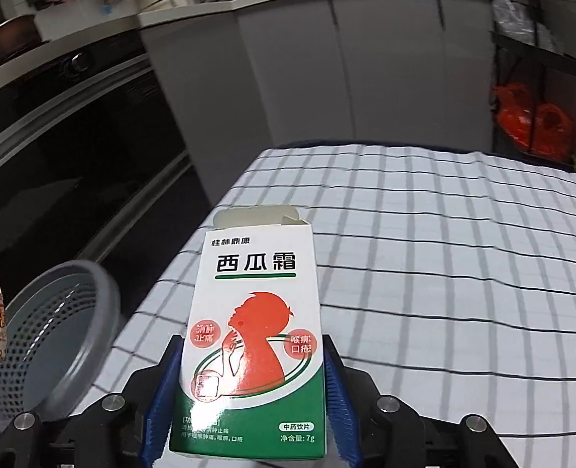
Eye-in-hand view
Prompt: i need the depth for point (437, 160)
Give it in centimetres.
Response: 42 centimetres.

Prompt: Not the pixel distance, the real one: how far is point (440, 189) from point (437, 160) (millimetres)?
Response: 80 millimetres.

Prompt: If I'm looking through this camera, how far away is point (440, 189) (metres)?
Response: 0.36 metres.

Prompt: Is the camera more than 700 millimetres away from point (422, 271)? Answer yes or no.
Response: No.

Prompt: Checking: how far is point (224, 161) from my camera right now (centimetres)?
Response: 96 centimetres.

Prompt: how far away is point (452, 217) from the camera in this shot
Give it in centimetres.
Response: 32 centimetres.

